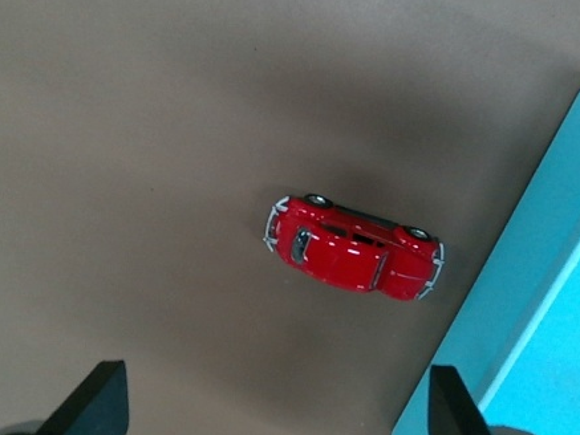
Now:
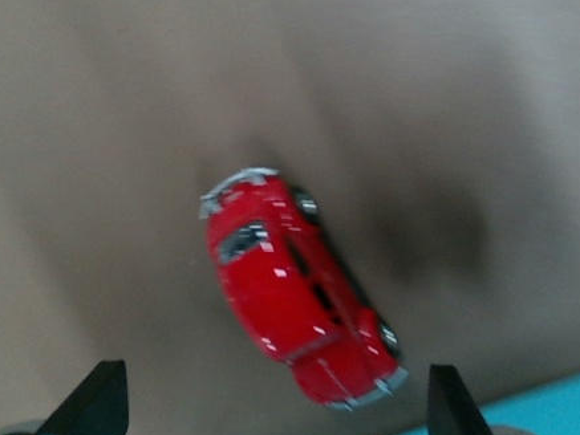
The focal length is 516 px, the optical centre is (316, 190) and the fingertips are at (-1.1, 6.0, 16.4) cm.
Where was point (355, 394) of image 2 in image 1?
[426, 277]
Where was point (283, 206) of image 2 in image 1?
[305, 211]
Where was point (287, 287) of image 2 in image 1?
[342, 249]
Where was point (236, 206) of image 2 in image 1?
[283, 230]
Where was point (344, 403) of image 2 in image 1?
[426, 288]
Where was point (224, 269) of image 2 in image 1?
[305, 267]
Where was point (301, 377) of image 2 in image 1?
[389, 290]
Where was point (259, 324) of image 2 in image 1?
[346, 280]
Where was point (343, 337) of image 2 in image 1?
[391, 250]
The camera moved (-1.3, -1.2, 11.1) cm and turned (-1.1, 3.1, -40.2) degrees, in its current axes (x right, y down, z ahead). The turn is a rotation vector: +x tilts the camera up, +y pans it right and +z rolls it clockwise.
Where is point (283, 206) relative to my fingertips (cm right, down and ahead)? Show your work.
In image 1: (305, 211)
Lens distortion: small
Corrected for the turn = (305, 211) rotated by (1.1, -3.1, 40.2) degrees = (272, 180)
Parallax in y = 180 - 206 = -26 px
Pixels from centre = 180 - 190 = -10 px
Depth = (focal length * move down - pixels from centre * move ahead) / parallax = (516 * (-1.2) - (-10) * 11.1) / (-26) = (-619.2 - (-111)) / (-26) = -508.2 / (-26) = 19.5 cm
Right of the camera = (x - centre x) * depth / focal length = (283 - 316) * 19.5 / 516 = -1.2 cm
Down from the camera = (y - centre y) * depth / focal length = (206 - 190) * 19.5 / 516 = 0.6 cm
Offset = (right, down, depth) - fingertips = (-1.2, 0.6, 19.5) - (-1.1, 6.0, 16.4) = (-0.1, -5.4, 3.1) cm
Between the fingers? no
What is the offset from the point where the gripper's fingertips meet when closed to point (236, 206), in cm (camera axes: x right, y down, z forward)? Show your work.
In image 1: (283, 230)
Lens distortion: small
Corrected for the turn = (283, 230) rotated by (1.1, -3.1, 40.2) degrees = (242, 181)
Parallax in y = 181 - 206 = -25 px
Pixels from centre = 181 - 190 = -9 px
Depth = (focal length * move down - pixels from centre * move ahead) / parallax = (516 * (-1.2) - (-9) * 11.1) / (-25) = (-619.2 - (-99.9)) / (-25) = -519.3 / (-25) = 20.8 cm
Right of the camera = (x - centre x) * depth / focal length = (236 - 316) * 20.8 / 516 = -3.2 cm
Down from the camera = (y - centre y) * depth / focal length = (206 - 190) * 20.8 / 516 = 0.6 cm
Offset = (right, down, depth) - fingertips = (-3.2, 0.6, 20.8) - (-1.1, 6.0, 16.4) = (-2.1, -5.4, 4.4) cm
Between the fingers? no
